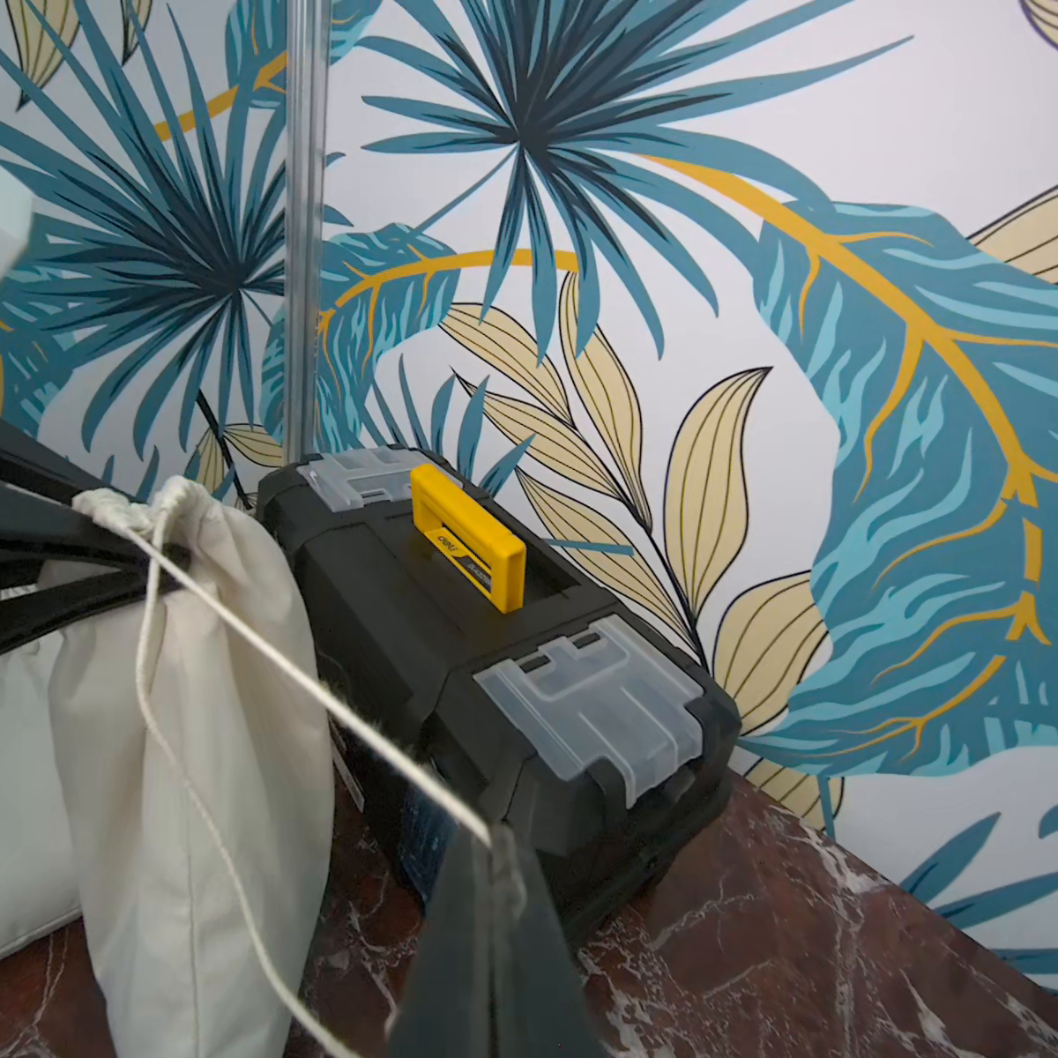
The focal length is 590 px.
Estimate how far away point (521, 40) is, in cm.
54.4
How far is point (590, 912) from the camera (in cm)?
33.1
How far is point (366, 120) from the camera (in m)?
0.673
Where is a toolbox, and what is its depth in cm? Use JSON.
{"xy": [563, 718], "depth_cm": 34.0}
